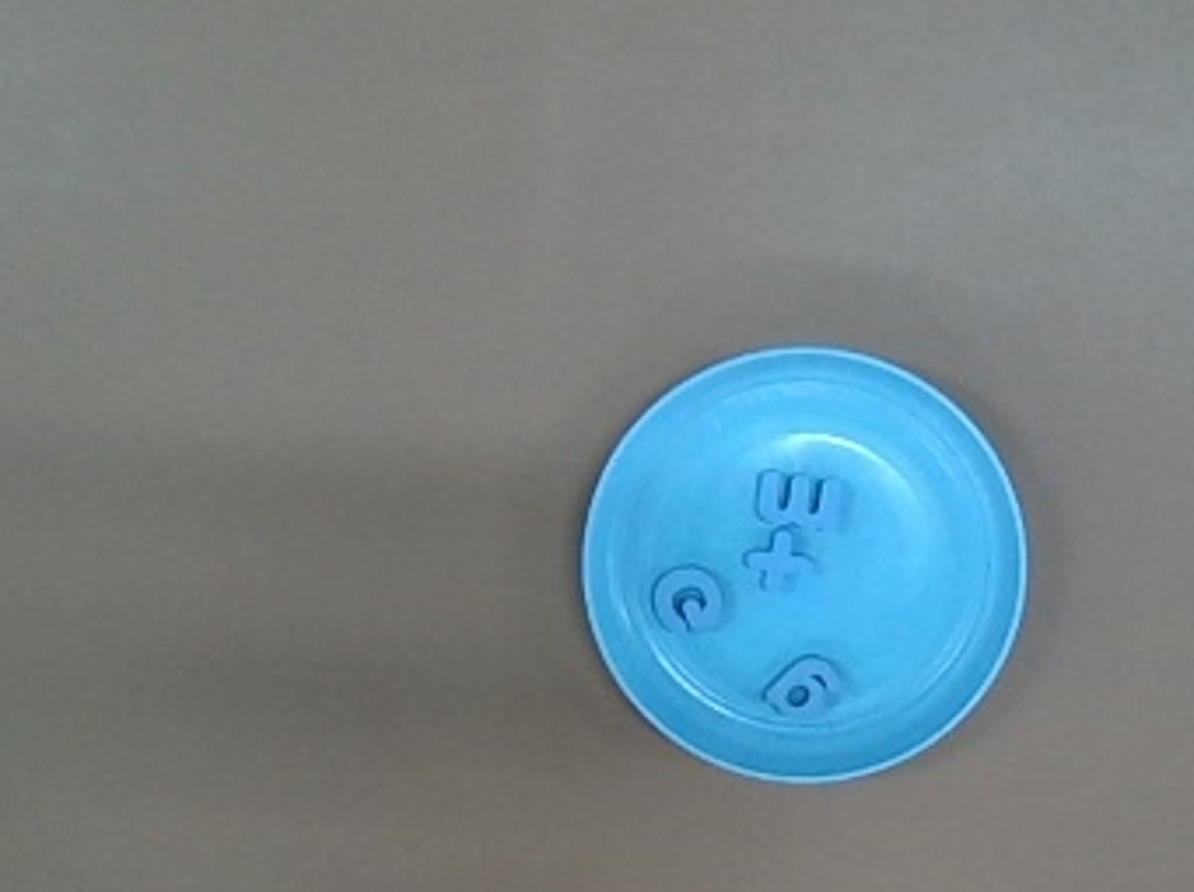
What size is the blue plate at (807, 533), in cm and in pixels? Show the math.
Physical size ≈ 19.6 cm
Opposite edges: (582, 564), (1024, 564)
Size in the image = 1024 - 582 = 442 px
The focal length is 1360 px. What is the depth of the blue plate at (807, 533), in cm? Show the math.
Distance from the camera = focal length * physical size / size in the image = 1360 * 19.6 / 442 = 60.3 cm
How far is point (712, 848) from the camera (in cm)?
65.9
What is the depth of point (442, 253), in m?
0.597
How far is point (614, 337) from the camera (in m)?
0.603
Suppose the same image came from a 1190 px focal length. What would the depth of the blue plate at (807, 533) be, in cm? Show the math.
Distance from the camera = focal length * physical size / size in the image = 1190 * 19.6 / 442 = 52.8 cm
